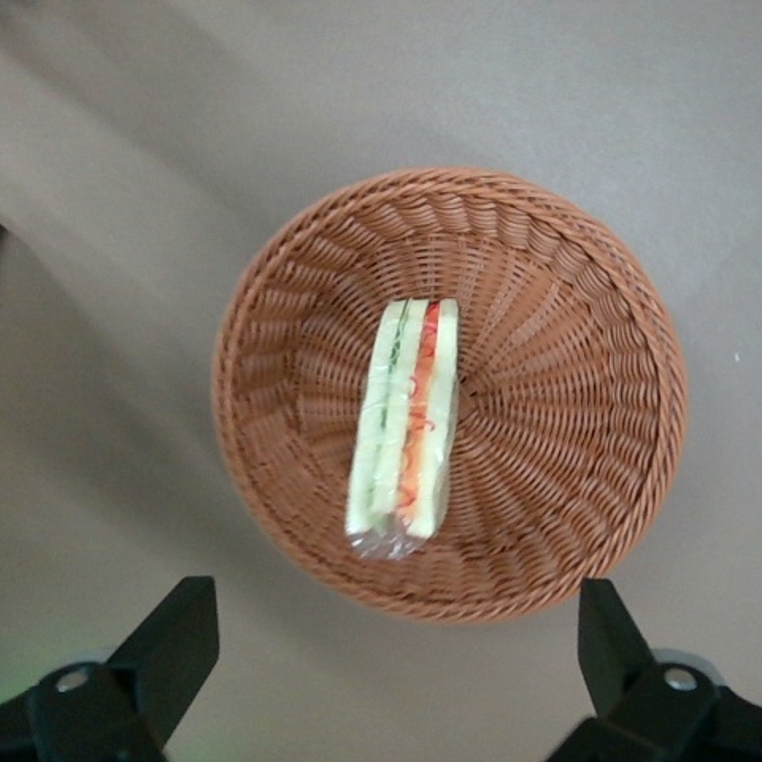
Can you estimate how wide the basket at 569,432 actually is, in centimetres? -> around 29.0 centimetres
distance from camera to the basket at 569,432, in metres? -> around 0.415 metres
